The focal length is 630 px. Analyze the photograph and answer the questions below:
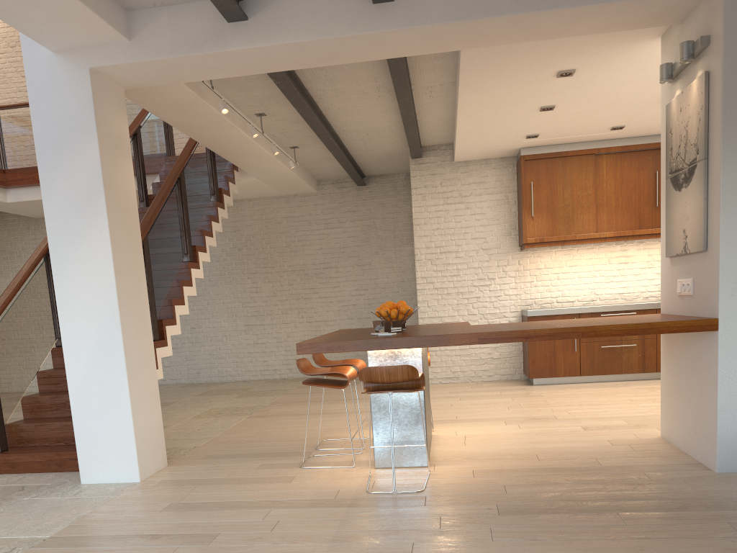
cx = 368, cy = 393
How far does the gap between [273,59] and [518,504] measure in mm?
3193

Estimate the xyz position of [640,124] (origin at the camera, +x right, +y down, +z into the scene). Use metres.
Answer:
(2.88, -2.85, 6.65)

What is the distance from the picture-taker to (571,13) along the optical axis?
369 centimetres

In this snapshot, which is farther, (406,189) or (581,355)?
(406,189)

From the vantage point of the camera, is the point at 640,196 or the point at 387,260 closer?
the point at 640,196

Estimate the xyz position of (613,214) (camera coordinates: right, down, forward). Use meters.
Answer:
(2.90, -2.11, 7.41)

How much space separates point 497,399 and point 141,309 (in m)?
3.89

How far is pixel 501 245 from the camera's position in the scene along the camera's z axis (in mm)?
7991

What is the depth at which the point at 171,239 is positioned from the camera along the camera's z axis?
20.5 feet

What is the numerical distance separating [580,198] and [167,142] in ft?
17.6

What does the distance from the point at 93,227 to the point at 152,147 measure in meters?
4.32

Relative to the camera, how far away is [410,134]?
6771 millimetres

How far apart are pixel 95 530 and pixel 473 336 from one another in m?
2.44

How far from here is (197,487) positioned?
4.19m

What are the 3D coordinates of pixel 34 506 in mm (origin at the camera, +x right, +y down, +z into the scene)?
(-2128, 719, 3994)

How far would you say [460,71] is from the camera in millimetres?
4732

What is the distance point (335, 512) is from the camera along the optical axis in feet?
11.5

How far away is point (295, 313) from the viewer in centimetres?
1002

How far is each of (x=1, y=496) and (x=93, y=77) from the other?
285 centimetres

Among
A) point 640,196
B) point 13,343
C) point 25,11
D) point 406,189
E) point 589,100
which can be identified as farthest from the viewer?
point 406,189

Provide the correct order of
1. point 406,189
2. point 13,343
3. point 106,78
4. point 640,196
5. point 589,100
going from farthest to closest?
point 406,189 > point 640,196 > point 589,100 > point 13,343 > point 106,78

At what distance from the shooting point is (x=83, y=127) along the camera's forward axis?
4073 mm

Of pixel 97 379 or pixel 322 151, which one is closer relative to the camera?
pixel 97 379
